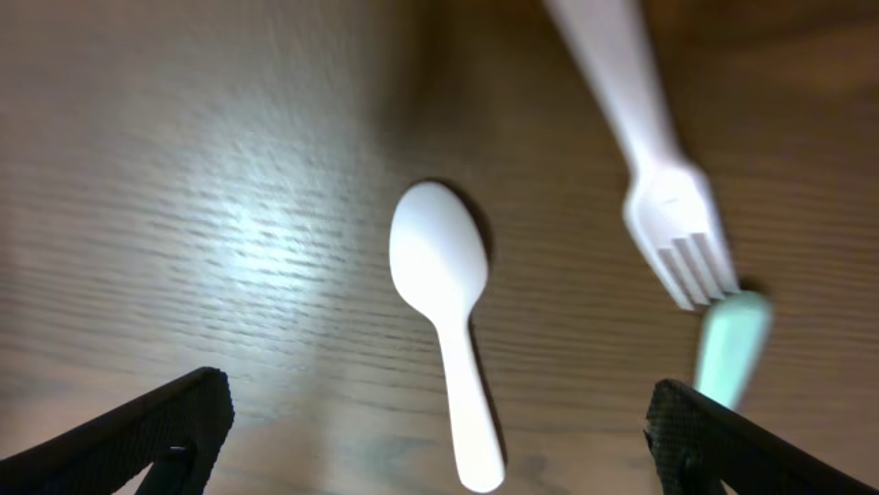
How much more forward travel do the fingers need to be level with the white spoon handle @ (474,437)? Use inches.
3.2 in.
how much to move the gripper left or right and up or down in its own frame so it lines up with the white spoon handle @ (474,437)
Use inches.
Right 0.7 in, down 3.8 in.
